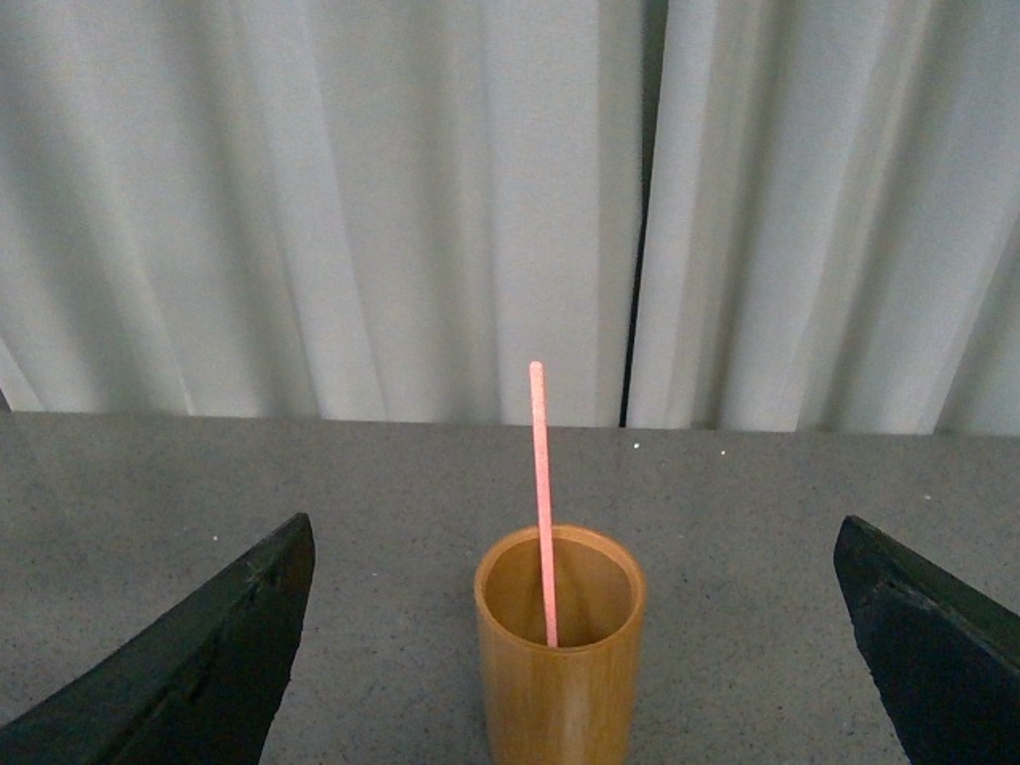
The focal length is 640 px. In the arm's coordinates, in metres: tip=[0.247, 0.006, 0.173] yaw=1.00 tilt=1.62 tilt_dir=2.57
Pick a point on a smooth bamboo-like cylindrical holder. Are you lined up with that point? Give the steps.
Smooth bamboo-like cylindrical holder: pixel (558, 702)
Spot straight below the gripper: below the picture
Gap right in the picture ≈ 0.008 m
Gap up in the picture ≈ 0.106 m
Picture right, in the arm's axes = (cos(yaw), sin(yaw)) = (cos(1.00), sin(1.00)) = (0.540, 0.841)
Picture up, in the arm's axes = (-sin(yaw), cos(yaw)) = (-0.841, 0.540)
Move = gap right × picture right + gap up × picture up = 0.008 × (0.540, 0.841) + 0.106 × (-0.841, 0.540) = (-0.085, 0.064) m
Goal = tip + move = (0.247, 0.006) + (-0.085, 0.064) = (0.162, 0.070) m
Distance to move = √((-0.085)² + 0.064²) = 0.106 m
Lined up (within 0.02 m)? 0.106 ≥ 0.02, so no
